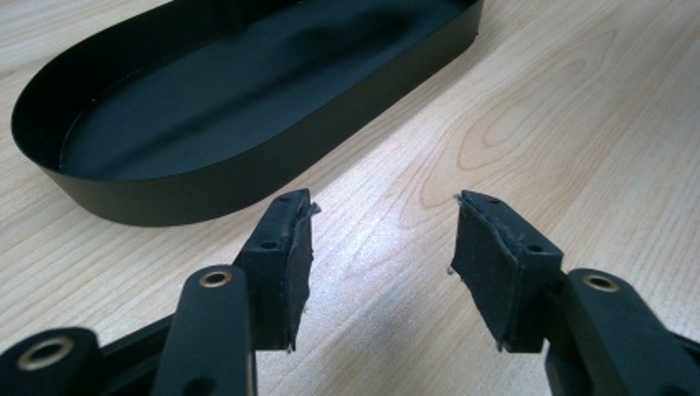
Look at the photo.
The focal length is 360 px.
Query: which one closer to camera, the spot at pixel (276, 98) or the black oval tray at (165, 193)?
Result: black oval tray at (165, 193)
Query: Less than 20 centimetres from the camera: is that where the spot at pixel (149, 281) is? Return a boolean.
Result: True
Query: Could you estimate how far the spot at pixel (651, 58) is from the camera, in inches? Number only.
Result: 8.5
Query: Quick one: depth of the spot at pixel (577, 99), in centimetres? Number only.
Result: 19.6
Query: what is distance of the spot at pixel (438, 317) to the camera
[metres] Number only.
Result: 0.126
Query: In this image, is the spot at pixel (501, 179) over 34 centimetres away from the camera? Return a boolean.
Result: False
